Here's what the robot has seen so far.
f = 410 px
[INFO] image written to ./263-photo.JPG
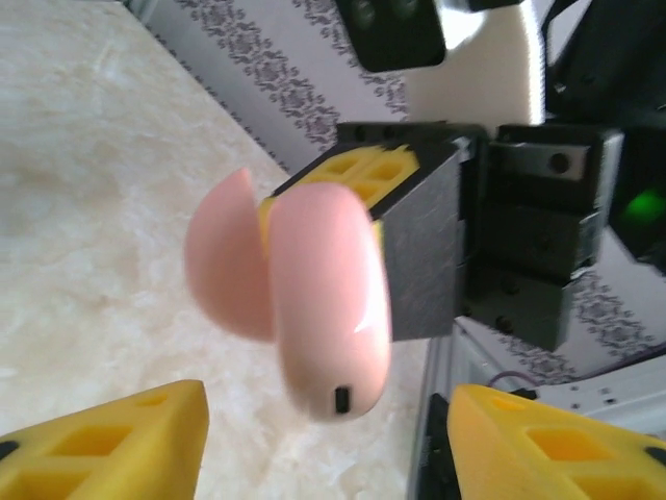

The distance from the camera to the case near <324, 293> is 2.9 inches.
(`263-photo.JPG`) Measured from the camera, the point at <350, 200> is 3.2 inches away.
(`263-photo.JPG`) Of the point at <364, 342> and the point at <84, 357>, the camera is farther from the point at <84, 357>.
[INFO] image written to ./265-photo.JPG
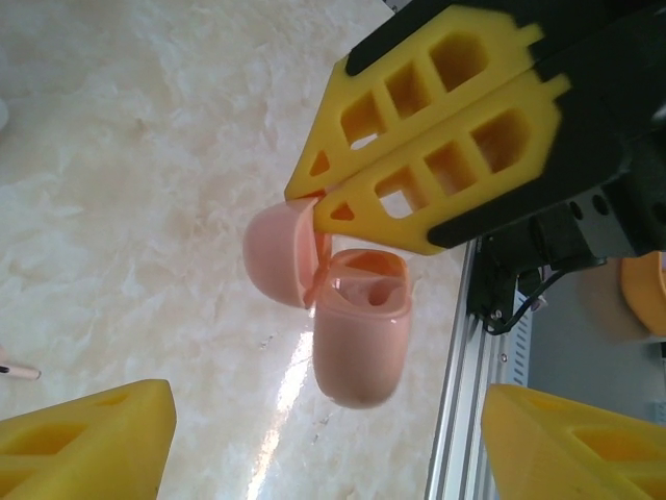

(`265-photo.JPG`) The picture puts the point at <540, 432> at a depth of 2.7 inches.
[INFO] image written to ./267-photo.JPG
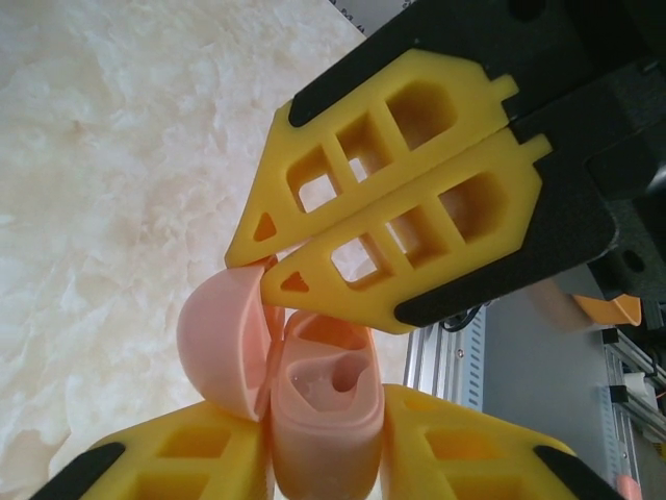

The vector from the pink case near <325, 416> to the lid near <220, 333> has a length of 0.9 inches.
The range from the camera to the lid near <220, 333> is 2.7 inches.
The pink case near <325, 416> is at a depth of 2.7 inches.
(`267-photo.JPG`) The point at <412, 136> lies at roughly 3.5 inches from the camera.
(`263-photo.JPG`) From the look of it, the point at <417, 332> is 4.7 inches from the camera.
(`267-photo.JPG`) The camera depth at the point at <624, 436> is 27.7 inches.
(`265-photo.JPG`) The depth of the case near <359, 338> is 3.1 inches.
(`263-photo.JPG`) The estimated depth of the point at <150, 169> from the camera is 18.0 inches.
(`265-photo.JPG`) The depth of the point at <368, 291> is 3.9 inches.
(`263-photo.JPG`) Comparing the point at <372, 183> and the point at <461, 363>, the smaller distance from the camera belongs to the point at <372, 183>.
